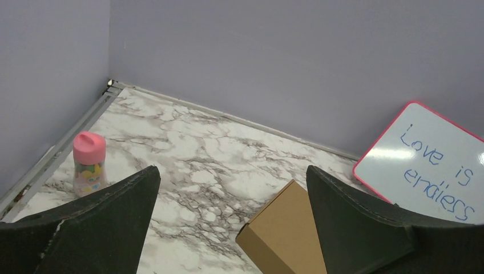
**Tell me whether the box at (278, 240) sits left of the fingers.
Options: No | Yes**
No

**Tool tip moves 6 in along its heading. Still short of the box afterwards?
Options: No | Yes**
No

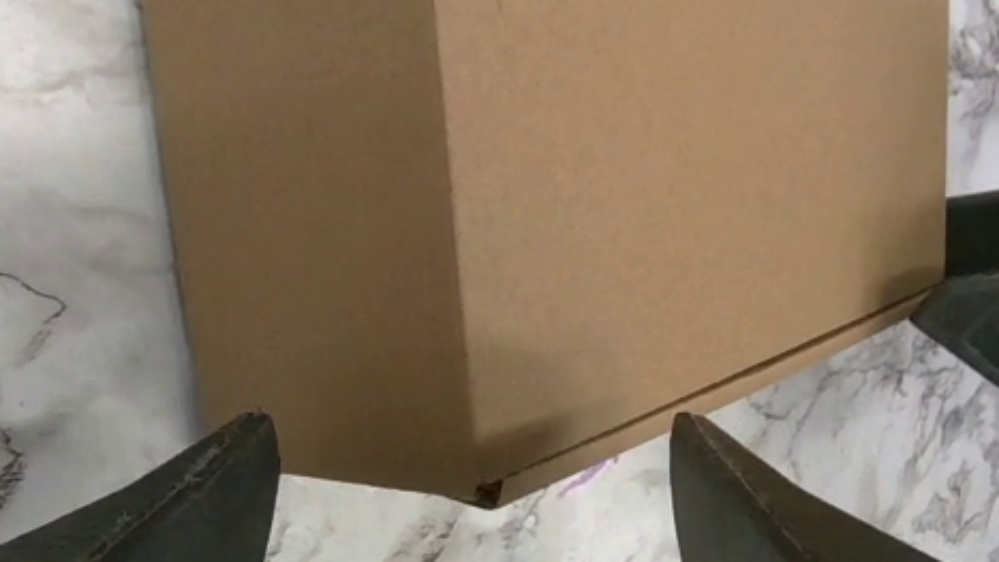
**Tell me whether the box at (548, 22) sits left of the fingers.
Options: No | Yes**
No

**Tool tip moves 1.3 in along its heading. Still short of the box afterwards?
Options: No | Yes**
Yes

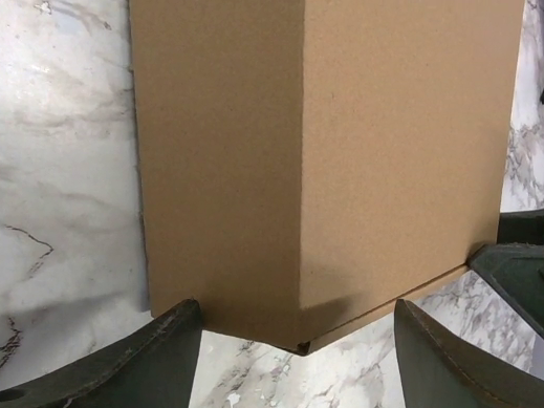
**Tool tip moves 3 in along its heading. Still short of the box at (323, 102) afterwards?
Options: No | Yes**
No

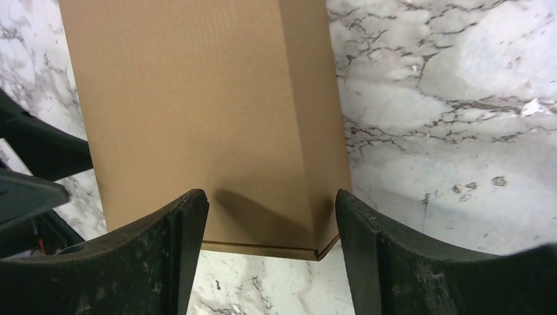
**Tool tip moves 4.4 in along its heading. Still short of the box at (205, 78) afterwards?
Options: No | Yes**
No

